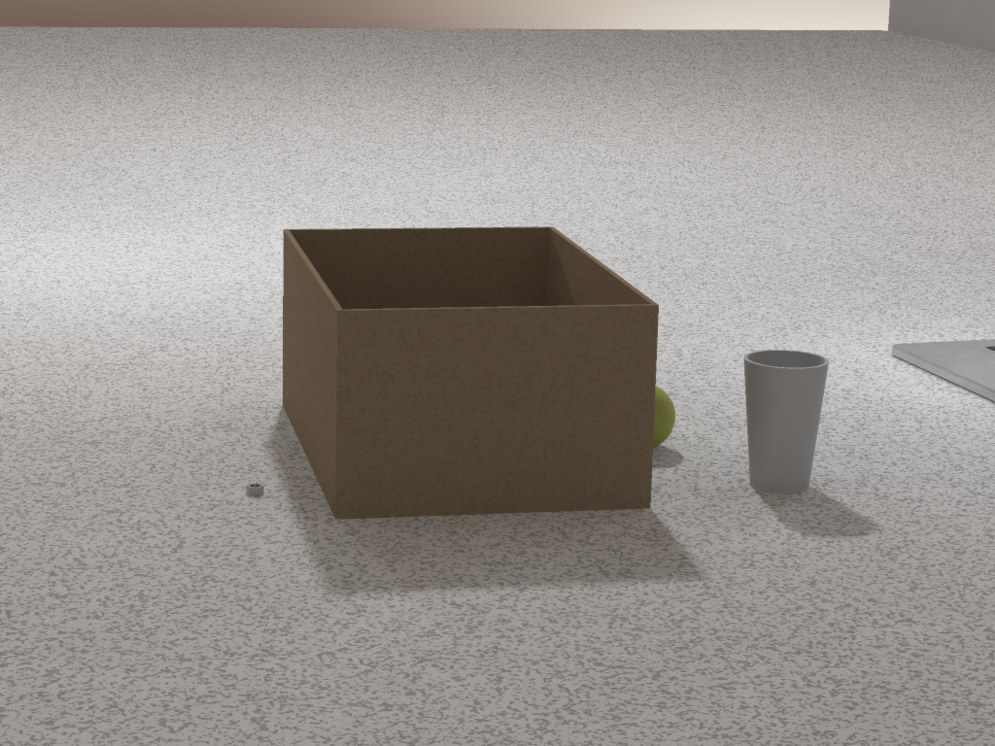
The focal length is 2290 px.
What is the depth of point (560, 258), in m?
2.156
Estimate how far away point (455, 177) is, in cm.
368.6
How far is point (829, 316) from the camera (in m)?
2.668
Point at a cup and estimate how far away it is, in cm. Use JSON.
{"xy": [783, 417], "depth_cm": 191.0}
